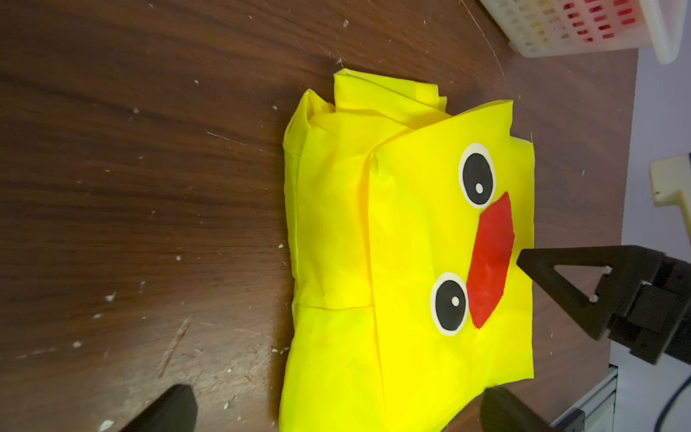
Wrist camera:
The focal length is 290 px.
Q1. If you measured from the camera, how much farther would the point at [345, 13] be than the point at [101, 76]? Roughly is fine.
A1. 67 mm.

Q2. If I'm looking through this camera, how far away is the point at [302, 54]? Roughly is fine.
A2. 171 mm.

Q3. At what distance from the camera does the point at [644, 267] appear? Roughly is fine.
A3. 200 mm.

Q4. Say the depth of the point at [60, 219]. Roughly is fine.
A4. 113 mm.

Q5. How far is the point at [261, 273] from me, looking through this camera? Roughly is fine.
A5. 161 mm.

